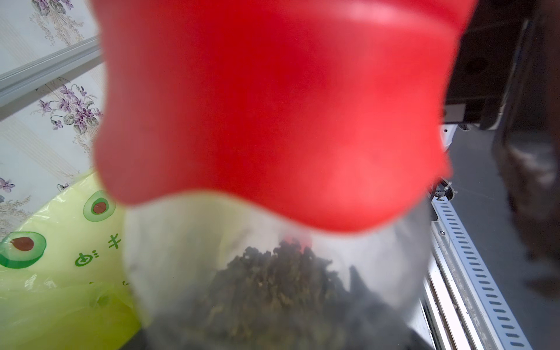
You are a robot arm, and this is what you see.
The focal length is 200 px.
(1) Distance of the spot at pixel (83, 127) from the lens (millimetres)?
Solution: 481 millimetres
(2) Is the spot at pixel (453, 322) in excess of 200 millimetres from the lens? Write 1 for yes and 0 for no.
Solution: 1
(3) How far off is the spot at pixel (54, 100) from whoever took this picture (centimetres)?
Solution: 42.9 centimetres
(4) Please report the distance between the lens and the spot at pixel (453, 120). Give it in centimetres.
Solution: 11.5 centimetres
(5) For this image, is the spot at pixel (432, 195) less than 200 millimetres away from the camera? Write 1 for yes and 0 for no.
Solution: 0
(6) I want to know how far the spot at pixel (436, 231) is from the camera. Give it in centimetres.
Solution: 45.6 centimetres
